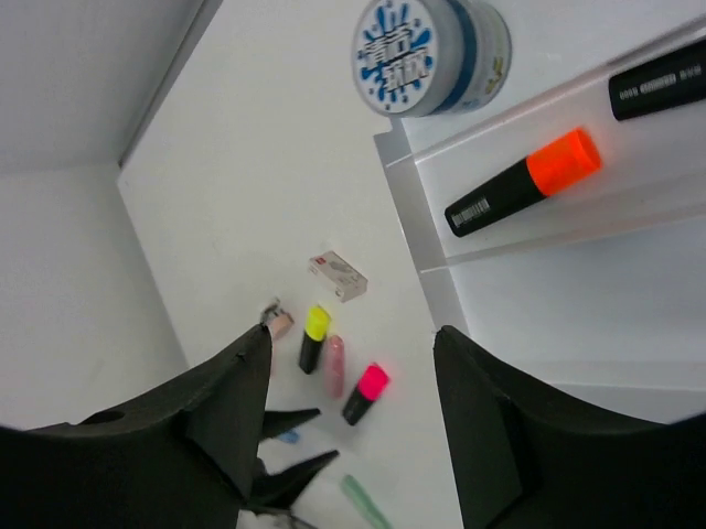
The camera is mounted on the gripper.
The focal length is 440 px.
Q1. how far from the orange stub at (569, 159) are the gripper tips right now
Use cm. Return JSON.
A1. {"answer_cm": 16.4}

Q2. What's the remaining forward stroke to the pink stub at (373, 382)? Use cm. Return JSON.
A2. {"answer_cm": 12.0}

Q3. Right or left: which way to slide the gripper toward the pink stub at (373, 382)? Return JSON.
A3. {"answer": "right"}

